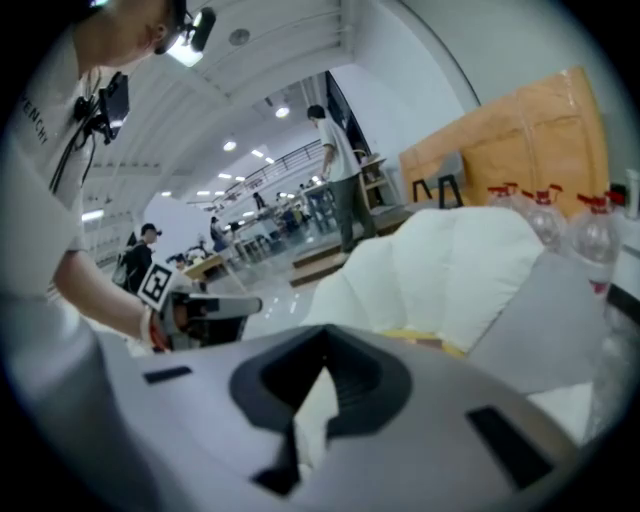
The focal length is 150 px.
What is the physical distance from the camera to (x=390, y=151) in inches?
74.90

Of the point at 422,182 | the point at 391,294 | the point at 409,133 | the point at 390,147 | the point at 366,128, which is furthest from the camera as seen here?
the point at 366,128

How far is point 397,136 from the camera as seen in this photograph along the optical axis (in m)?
1.553

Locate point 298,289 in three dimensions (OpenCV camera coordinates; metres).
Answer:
(-0.272, 0.408, 1.581)

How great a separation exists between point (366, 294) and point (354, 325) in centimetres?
11.7

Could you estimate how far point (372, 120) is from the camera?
192.6 centimetres

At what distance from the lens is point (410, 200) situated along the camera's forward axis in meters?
1.807

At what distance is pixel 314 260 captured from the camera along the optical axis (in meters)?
1.867

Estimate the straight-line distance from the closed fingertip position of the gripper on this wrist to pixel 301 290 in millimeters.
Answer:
1482

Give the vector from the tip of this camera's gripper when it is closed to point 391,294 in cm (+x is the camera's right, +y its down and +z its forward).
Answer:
(23.8, 9.4, 37.4)

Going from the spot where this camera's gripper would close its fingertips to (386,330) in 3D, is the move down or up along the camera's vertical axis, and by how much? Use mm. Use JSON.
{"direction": "down", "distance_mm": 226}

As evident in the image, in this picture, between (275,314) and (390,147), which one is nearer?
(275,314)

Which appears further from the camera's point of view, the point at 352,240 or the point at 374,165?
the point at 374,165

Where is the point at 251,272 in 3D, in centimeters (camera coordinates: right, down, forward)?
(-120.0, 34.8, 235.1)

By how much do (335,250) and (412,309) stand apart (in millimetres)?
1404

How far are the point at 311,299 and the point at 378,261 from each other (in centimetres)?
93.9

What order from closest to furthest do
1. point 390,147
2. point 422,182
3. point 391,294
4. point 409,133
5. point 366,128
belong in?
point 391,294
point 422,182
point 409,133
point 390,147
point 366,128

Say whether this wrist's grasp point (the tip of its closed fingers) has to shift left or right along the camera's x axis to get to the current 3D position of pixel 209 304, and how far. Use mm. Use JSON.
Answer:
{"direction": "left", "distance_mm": 138}

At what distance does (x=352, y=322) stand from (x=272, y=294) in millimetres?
1439

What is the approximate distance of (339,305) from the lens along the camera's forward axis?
1.709 feet

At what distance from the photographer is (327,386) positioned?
1.193ft

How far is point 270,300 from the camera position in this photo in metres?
1.599

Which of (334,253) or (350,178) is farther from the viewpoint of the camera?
(334,253)

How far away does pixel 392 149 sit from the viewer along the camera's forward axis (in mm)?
1823

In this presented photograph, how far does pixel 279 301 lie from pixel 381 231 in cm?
138.6

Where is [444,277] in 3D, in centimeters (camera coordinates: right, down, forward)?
(32.1, 6.9, 33.6)

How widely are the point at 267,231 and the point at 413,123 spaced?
3.008m
